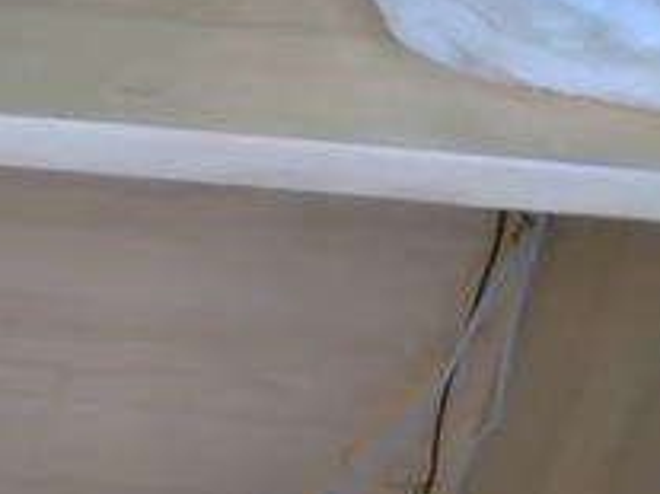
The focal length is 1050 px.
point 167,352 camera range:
99 cm
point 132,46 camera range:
42 cm
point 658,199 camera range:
38 cm
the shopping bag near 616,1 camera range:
36 cm
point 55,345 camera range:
98 cm
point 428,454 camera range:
104 cm
